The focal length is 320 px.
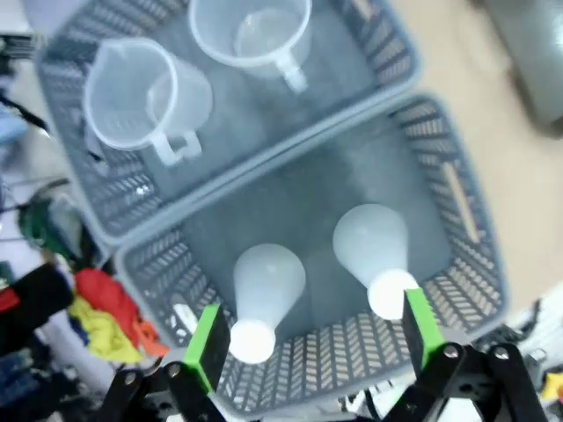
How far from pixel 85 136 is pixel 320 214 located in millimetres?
268

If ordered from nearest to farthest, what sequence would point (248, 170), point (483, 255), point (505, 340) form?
point (248, 170), point (483, 255), point (505, 340)

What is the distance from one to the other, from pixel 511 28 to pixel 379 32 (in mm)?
221

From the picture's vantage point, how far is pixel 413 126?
287 mm

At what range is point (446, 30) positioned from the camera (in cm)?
29.2

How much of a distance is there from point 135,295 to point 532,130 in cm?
48.8

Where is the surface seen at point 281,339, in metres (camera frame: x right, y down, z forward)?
(-0.003, 0.163, 0.400)

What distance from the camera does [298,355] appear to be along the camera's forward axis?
1.169ft

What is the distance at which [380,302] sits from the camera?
0.740ft

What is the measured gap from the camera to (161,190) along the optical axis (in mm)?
365

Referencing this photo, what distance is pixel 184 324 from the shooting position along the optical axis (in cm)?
30.4

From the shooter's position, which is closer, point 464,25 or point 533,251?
point 464,25

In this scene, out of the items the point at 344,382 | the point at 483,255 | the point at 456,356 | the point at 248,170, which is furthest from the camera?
the point at 344,382

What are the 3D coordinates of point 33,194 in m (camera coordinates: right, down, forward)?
(-1.202, -0.102, 1.205)

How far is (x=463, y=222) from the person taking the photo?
0.28m

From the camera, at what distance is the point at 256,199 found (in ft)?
1.18

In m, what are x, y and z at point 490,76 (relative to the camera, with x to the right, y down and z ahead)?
(0.247, -0.165, 0.298)

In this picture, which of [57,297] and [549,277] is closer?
[549,277]

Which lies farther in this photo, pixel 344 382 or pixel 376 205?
pixel 376 205

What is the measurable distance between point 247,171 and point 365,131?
0.535 feet

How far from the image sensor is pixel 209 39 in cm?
23.7

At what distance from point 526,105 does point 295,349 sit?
16.70 inches

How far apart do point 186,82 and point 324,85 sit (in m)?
0.15
